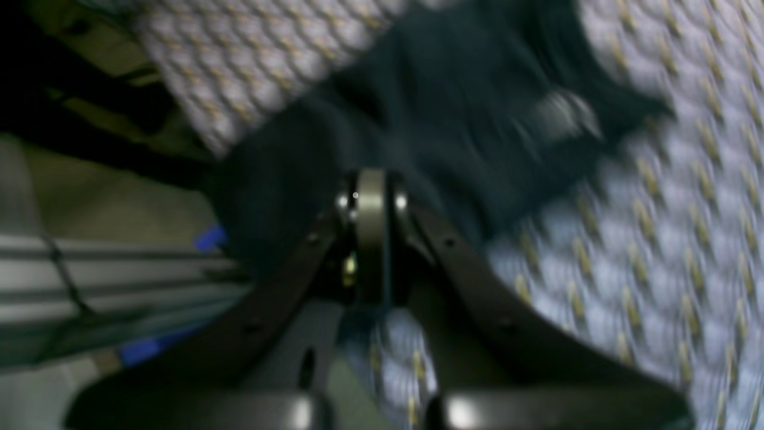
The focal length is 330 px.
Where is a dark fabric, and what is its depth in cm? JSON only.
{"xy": [425, 114], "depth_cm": 21.8}
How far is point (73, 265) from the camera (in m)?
0.204
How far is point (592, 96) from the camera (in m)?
0.196
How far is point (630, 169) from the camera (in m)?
0.189
